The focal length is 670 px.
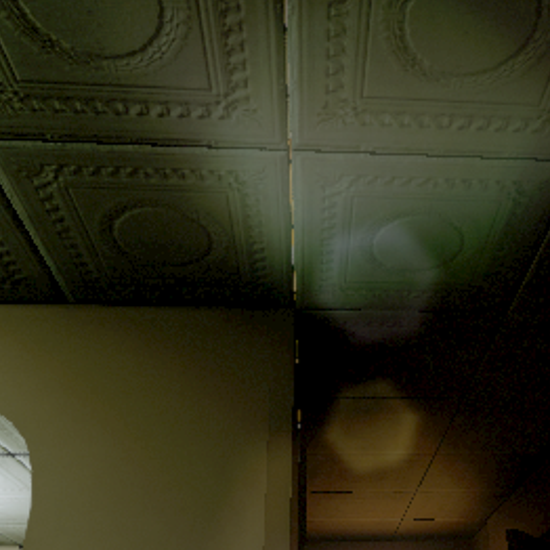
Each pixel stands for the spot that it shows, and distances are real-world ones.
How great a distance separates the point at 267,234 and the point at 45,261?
0.94m

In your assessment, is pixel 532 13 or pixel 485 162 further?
pixel 485 162

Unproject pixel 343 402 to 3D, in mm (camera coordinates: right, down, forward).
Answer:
(420, 780, 3991)

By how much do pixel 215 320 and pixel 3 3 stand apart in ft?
5.00

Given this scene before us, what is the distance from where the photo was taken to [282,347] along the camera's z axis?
3022 millimetres

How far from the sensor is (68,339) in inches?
122

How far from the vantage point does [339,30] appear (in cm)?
193

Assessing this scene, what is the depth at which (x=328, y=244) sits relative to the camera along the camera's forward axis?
2.72 m

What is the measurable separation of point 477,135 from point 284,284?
3.63 feet

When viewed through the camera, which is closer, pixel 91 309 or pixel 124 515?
pixel 124 515

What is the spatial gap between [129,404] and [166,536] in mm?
595

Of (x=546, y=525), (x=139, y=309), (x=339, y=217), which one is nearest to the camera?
(x=339, y=217)

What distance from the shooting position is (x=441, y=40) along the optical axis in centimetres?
193

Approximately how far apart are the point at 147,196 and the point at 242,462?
3.61ft

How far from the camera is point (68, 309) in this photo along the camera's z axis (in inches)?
125

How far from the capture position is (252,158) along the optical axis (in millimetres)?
2356

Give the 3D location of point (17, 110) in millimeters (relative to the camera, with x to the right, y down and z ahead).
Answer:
(-756, -476, 2259)

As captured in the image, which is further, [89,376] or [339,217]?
[89,376]

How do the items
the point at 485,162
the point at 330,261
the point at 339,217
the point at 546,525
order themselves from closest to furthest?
the point at 485,162, the point at 339,217, the point at 330,261, the point at 546,525

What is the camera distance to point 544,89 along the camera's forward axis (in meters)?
2.03

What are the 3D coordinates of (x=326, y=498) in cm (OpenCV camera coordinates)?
(46, 199, 575)

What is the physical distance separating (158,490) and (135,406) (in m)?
0.39

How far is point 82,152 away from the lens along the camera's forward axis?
2388mm
